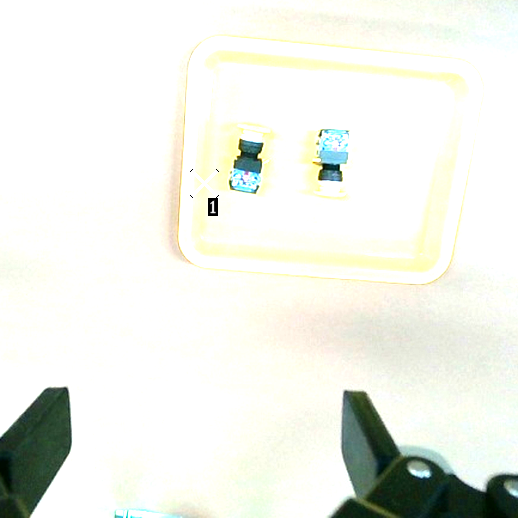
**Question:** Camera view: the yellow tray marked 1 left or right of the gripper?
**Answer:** Left.

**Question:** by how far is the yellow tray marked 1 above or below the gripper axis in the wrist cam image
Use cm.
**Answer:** 7.2 centimetres up.

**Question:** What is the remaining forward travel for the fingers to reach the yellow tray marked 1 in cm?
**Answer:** 41.4 centimetres.

